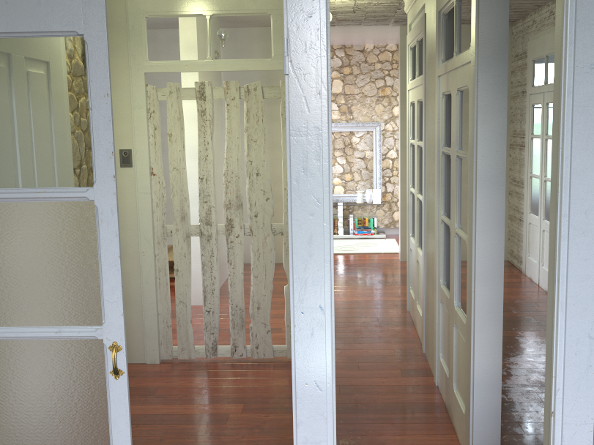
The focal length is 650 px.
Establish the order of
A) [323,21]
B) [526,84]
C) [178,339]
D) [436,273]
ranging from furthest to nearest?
[526,84], [178,339], [436,273], [323,21]

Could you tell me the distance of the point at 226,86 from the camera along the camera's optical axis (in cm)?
471

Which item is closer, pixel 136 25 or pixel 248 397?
pixel 248 397

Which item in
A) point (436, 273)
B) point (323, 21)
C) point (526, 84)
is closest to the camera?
point (323, 21)

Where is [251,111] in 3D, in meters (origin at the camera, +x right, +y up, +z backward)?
(-0.33, 0.81, -4.73)

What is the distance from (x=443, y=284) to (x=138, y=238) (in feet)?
7.40

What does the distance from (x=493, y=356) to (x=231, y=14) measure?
2938 millimetres

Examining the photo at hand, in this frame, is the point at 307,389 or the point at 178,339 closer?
the point at 307,389

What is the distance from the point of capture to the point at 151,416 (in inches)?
162

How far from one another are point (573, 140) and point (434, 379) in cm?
297

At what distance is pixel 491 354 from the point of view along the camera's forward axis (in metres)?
3.18

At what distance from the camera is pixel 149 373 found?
4.82 m

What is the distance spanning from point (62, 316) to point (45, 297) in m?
0.08

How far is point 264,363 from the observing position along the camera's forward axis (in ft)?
16.2

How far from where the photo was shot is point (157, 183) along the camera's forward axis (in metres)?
4.85

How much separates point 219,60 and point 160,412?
2432 mm

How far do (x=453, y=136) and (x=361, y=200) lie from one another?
6.42 metres

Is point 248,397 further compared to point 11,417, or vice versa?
point 248,397

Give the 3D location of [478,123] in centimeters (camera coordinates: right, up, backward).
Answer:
(86, 47, -301)

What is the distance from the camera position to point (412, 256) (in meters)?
5.90

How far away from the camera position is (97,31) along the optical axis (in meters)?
1.88

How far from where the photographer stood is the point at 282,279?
757 centimetres

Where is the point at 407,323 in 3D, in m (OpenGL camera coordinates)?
(1.00, -0.91, -5.82)
